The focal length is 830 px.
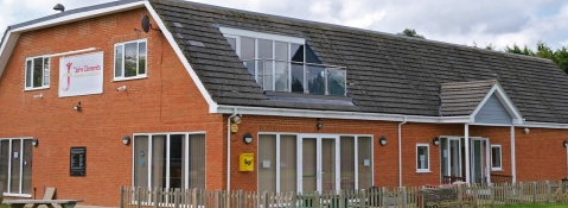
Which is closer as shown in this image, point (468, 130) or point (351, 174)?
point (351, 174)

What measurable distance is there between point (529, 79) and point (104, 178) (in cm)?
1854

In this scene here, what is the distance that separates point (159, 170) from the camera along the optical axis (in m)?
21.8

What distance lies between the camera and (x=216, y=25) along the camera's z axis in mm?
22731

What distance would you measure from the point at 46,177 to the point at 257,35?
8022 mm

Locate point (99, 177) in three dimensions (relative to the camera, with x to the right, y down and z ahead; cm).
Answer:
(-523, 208, 2357)

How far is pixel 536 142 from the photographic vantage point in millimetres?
30186

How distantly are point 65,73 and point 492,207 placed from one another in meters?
13.1

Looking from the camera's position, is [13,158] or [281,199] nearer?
[281,199]

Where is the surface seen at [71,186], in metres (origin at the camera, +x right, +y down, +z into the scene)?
(-6.25, 2.41, 24.57)

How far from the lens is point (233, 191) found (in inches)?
743

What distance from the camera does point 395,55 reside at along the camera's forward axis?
1132 inches

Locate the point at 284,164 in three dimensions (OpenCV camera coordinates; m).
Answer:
(0.00, 1.57, 21.60)

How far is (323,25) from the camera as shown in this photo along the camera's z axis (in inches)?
1068

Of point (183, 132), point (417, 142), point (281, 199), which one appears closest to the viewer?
point (281, 199)

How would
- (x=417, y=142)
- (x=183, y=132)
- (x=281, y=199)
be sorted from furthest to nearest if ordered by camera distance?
(x=417, y=142)
(x=183, y=132)
(x=281, y=199)

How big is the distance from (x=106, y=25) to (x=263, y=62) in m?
5.01

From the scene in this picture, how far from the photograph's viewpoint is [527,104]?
101 feet

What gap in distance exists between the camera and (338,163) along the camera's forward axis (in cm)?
2299

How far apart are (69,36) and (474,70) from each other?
50.3 ft

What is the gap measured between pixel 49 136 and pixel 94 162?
8.52 feet

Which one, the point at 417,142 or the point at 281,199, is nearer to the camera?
the point at 281,199

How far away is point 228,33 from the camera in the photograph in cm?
2282
